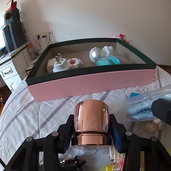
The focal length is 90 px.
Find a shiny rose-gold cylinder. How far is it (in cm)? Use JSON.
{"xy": [92, 118], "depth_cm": 9.3}
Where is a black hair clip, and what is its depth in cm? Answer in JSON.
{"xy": [71, 166], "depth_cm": 8.2}
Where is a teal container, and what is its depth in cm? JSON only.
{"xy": [108, 60], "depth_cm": 17.6}
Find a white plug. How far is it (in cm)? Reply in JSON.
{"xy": [60, 65], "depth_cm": 15.3}
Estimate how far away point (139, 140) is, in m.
0.064
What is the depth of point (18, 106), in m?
0.155
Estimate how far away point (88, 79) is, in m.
0.155
